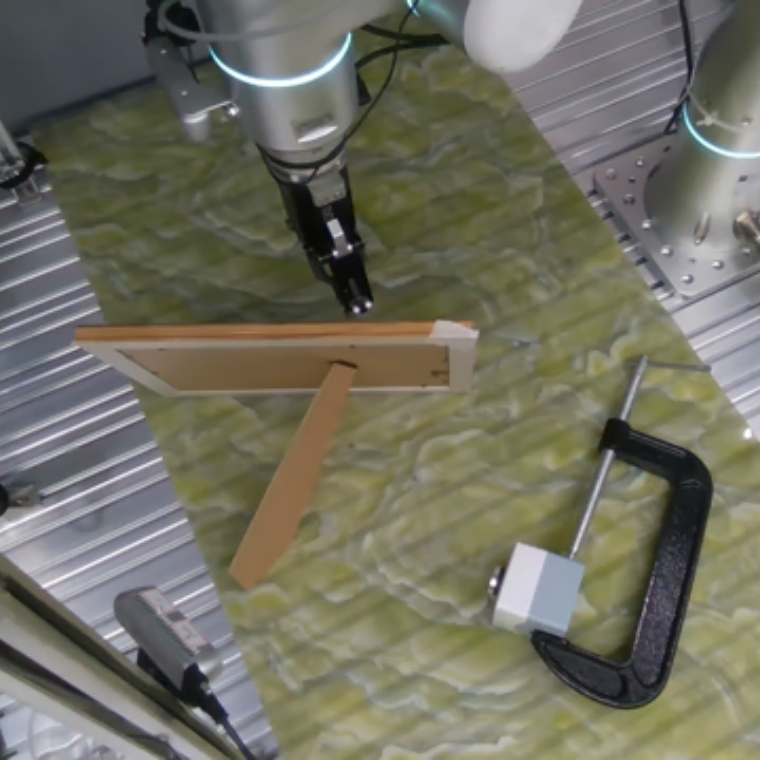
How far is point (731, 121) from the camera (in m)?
1.041
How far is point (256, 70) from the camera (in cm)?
66.6
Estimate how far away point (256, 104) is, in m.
0.701
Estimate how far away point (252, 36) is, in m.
0.639
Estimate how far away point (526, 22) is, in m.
0.623
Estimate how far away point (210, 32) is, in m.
0.662
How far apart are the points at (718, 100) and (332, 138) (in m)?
0.473
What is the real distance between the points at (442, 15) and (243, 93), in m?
0.160
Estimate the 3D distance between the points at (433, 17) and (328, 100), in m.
0.109
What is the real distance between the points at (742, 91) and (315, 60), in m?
0.509
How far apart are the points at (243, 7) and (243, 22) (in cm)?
1.2
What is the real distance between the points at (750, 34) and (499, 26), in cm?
42.8
